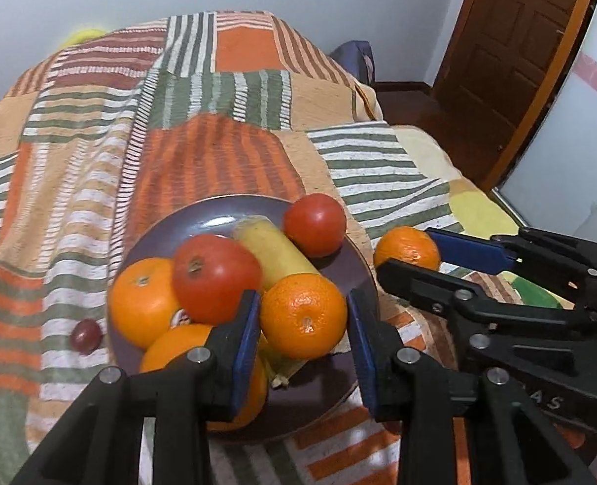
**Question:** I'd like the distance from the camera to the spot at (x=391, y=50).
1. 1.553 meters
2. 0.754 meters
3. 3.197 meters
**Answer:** 1. 1.553 meters

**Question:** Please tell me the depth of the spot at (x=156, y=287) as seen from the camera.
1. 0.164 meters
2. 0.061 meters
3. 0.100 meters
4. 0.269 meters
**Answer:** 1. 0.164 meters

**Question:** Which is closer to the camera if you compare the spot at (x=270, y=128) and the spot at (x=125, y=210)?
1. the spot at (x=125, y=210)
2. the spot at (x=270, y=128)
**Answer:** 1. the spot at (x=125, y=210)

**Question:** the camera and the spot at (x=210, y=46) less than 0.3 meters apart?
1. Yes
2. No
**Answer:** 2. No

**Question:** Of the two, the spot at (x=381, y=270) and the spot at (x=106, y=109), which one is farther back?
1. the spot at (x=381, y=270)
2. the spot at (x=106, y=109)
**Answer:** 2. the spot at (x=106, y=109)

